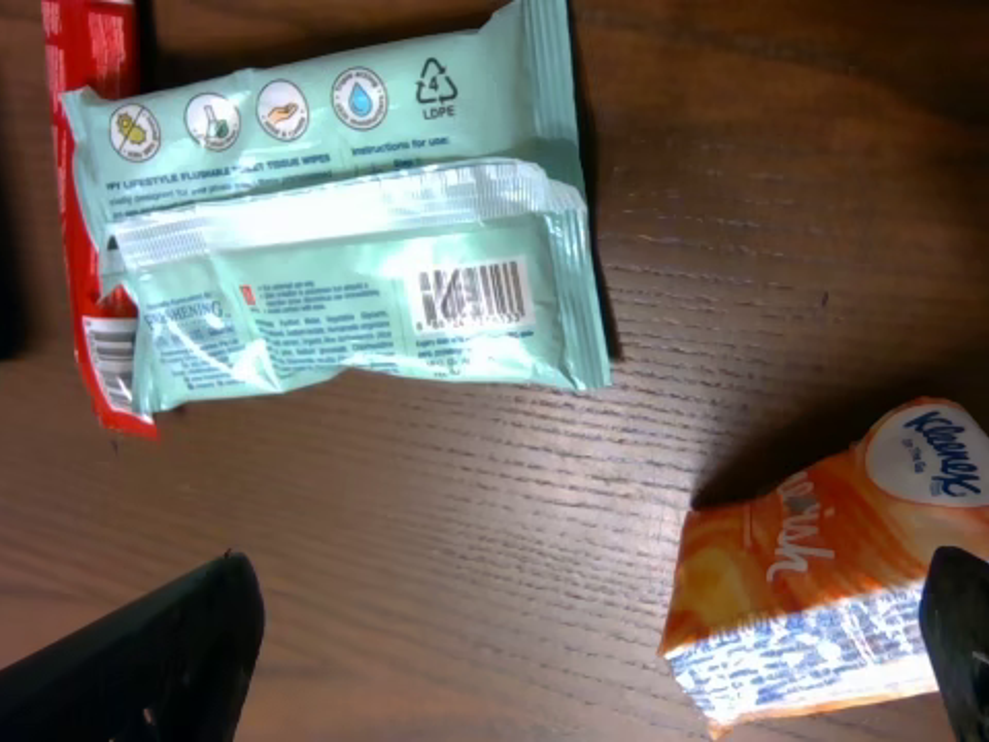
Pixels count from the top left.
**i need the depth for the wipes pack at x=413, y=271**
Close to 15.3 cm.

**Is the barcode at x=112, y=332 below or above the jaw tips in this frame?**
In the frame, the barcode at x=112, y=332 is above the jaw tips.

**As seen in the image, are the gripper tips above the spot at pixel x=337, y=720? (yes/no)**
Yes.

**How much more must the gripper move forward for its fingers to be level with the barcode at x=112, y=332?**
10.2 cm forward.

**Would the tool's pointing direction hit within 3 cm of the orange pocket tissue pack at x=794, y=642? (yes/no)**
No

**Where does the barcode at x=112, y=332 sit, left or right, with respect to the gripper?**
That's left.

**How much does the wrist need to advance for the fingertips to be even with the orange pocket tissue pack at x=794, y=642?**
Roughly 1.6 cm.

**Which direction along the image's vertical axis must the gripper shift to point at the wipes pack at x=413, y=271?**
Up, in the image.

